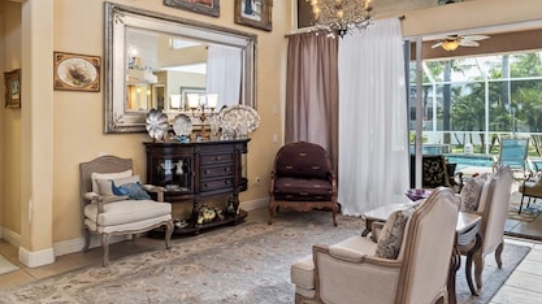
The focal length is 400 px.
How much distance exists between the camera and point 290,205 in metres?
5.25

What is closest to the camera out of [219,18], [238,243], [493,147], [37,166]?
[37,166]

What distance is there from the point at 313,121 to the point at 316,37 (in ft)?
4.20

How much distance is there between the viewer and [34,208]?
3745 millimetres

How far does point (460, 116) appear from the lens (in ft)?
33.7

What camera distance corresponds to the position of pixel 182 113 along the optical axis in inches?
197

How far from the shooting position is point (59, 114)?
3.94 m

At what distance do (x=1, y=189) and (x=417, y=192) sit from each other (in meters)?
4.49

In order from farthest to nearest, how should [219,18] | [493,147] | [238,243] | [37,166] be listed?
[493,147] > [219,18] > [238,243] > [37,166]

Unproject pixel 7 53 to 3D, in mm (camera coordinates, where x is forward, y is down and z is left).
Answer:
(4320, -1075, 2882)

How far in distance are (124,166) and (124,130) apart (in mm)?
403

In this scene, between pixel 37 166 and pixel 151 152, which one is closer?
pixel 37 166

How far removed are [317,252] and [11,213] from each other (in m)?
3.73

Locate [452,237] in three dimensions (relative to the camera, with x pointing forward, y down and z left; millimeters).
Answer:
(2558, 520, -1124)

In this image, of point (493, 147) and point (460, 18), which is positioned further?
point (493, 147)

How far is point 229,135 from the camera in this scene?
5.41 meters

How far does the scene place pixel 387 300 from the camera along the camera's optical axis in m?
2.27

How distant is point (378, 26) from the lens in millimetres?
5399

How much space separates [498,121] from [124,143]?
899 centimetres

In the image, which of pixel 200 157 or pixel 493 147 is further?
pixel 493 147

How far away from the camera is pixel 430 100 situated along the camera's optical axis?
1064cm

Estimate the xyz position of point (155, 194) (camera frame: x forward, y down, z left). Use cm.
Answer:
(440, 45, 125)

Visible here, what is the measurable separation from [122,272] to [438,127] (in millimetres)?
8982
